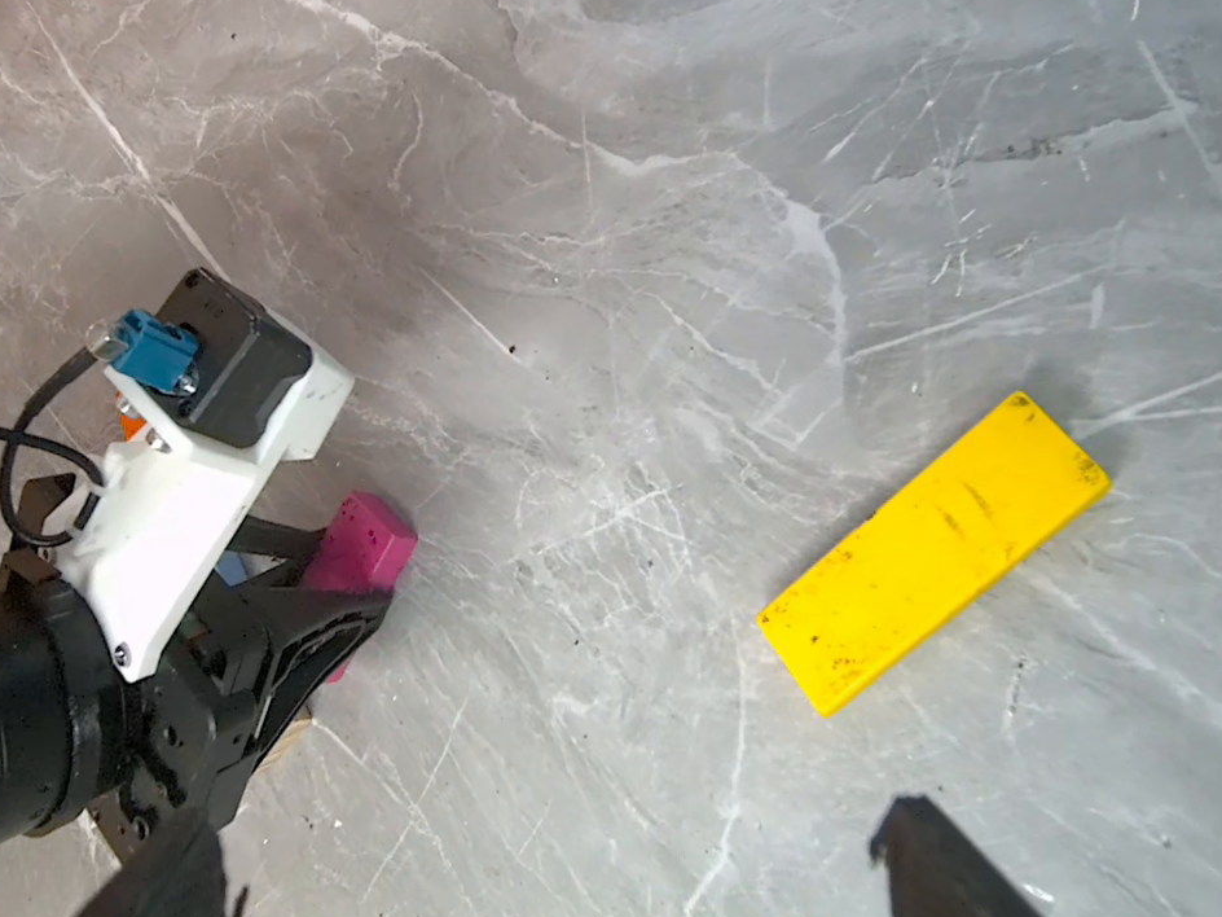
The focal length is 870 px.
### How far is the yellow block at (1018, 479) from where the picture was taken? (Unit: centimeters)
about 21.7 cm

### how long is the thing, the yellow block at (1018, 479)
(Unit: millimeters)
about 89 mm

